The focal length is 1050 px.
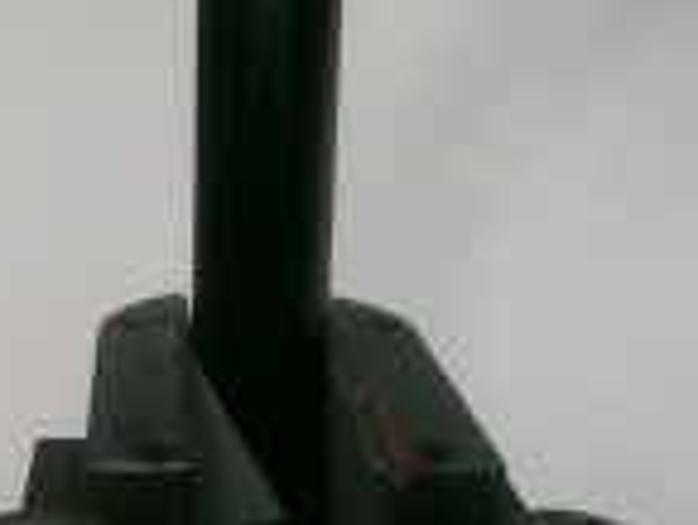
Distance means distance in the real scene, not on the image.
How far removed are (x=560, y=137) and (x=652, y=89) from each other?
0.80 inches

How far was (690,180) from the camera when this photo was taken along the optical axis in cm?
20.7

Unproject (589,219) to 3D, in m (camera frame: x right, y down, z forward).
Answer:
(0.043, -0.008, 0.207)

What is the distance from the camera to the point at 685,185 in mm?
206

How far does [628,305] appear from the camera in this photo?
0.19 meters

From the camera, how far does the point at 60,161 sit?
278mm

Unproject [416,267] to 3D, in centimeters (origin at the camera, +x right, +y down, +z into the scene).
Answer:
(1.2, 0.1, 20.9)

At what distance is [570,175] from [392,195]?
3.5 cm

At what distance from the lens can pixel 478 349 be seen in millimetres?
190

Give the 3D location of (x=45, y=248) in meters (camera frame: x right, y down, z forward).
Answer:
(-0.075, -0.004, 0.251)

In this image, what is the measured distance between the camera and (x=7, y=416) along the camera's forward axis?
0.689 ft

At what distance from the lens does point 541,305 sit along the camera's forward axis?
0.635 feet

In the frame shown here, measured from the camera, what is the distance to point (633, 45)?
0.24 meters

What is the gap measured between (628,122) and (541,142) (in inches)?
0.65

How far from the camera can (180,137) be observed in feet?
0.88
